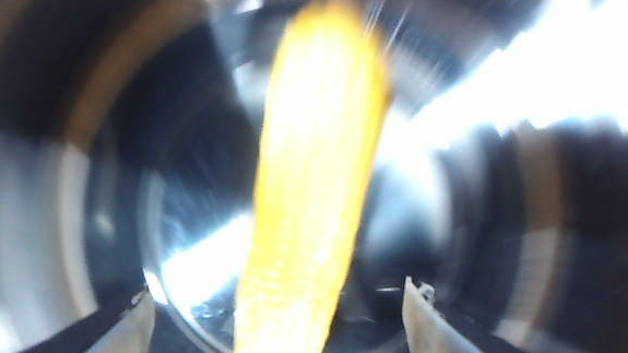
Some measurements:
Please report the distance between the fingertips and the corn. (in inches) Return JSON.

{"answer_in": 1.7}

